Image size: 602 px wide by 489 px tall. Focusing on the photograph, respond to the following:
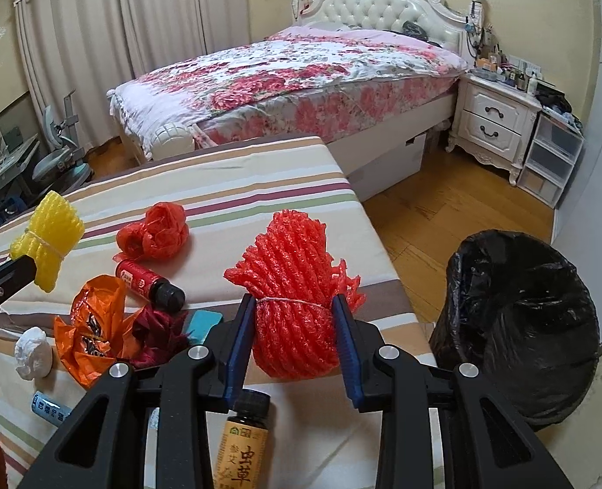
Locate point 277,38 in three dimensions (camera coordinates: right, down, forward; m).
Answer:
(-0.196, -1.795, 1.841)

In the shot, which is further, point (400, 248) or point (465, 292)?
point (400, 248)

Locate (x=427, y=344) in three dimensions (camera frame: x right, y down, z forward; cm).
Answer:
(8.4, 6.7, 15.7)

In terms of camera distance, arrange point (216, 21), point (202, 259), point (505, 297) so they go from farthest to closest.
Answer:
1. point (216, 21)
2. point (505, 297)
3. point (202, 259)

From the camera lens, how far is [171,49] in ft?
6.427

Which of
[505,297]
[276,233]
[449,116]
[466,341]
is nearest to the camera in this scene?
[276,233]

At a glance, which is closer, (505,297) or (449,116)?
(505,297)

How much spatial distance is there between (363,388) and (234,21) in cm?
337.7

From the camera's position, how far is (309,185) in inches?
10.99

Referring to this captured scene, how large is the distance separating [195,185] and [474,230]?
1211 mm

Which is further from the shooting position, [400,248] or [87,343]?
[400,248]

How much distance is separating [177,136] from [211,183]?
9.03 inches

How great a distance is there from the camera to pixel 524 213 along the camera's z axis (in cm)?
111.5

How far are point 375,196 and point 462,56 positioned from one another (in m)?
1.318

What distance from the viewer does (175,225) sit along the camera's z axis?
0.213 metres

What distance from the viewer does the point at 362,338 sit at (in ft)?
0.287

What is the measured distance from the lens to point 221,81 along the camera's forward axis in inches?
25.43

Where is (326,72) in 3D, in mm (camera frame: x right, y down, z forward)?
(82, -532, 711)

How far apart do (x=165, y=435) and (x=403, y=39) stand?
6.189ft

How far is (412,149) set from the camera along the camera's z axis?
1234 millimetres

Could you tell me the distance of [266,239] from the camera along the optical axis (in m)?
0.128

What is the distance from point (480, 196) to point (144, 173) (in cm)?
151.5

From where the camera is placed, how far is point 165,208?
0.204m
